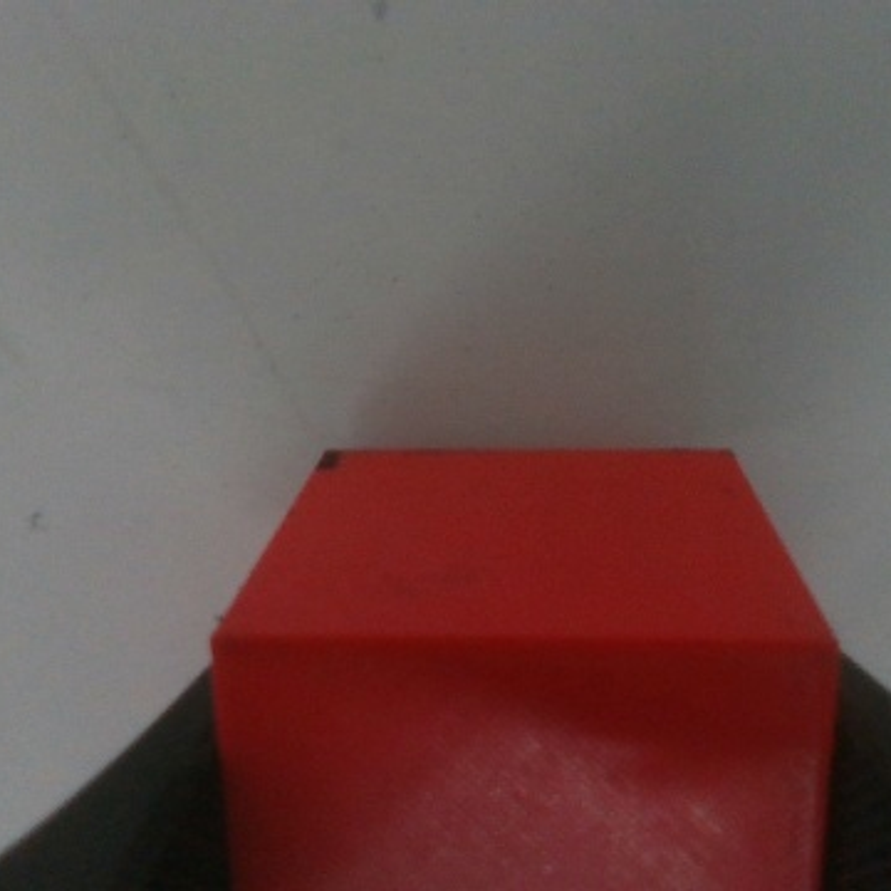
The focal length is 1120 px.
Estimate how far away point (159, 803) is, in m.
0.09
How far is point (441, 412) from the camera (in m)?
0.14
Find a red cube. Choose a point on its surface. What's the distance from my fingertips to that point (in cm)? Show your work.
Where the fingertips would meet: pixel (532, 720), depth: about 11.9 cm
Red cube: pixel (525, 647), depth: about 9.1 cm
Ahead = object depth - fingertip depth = 9.1 - 11.9 = -2.8 cm
Right of the fingertips: about -0.1 cm
Down from the fingertips: about -1.3 cm
Distance = sqrt(ahead^2 + right^2 + down^2) = sqrt((-2.8)^2 + (-0.1)^2 + (-1.3)^2) = 3.1 cm
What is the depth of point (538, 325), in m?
0.14
